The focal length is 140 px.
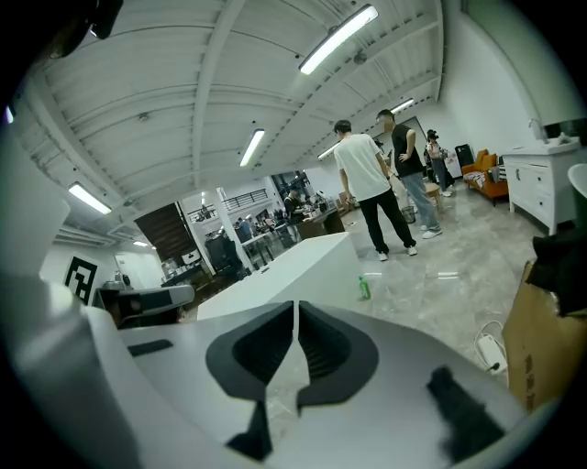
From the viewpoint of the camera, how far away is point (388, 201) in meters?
1.361

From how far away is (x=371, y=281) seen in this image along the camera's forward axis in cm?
133.8

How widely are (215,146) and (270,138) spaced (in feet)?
4.408

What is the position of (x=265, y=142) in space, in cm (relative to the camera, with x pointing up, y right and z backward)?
(237.4, -78.8, -313.3)

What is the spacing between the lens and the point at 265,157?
3845mm

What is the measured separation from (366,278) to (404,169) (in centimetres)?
143.9

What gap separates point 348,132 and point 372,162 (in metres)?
0.480

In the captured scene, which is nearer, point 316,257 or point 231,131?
point 316,257

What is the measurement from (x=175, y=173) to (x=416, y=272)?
4487mm

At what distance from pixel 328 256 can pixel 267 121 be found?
115.94 inches

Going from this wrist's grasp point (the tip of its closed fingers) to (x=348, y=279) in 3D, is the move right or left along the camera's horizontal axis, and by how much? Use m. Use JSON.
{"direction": "right", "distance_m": 0.489}

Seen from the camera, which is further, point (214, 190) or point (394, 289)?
point (214, 190)

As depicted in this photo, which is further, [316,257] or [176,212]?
[176,212]

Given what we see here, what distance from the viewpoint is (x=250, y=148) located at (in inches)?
102.44

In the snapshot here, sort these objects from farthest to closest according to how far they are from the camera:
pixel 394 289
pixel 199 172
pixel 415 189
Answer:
pixel 199 172 → pixel 415 189 → pixel 394 289

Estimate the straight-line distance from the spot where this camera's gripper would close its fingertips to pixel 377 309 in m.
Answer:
1.244

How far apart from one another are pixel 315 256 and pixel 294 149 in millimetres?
4394

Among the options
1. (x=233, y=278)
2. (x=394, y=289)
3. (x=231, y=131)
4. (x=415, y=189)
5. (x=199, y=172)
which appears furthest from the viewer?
(x=233, y=278)

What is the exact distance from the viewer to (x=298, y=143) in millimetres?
3920

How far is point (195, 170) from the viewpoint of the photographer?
2557 mm

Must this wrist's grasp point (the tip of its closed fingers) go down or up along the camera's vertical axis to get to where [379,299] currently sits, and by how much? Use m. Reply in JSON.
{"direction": "down", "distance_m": 0.523}

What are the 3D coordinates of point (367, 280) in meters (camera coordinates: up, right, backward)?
(-0.500, 0.773, -1.380)

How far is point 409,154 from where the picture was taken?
47.84 inches

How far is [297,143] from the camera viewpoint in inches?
153.34

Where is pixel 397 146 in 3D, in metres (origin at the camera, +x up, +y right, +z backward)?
(1.108, 1.259, -1.326)

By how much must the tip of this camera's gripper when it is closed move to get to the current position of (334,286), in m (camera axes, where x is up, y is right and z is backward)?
(-0.373, 0.322, -0.986)

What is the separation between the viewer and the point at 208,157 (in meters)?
2.608
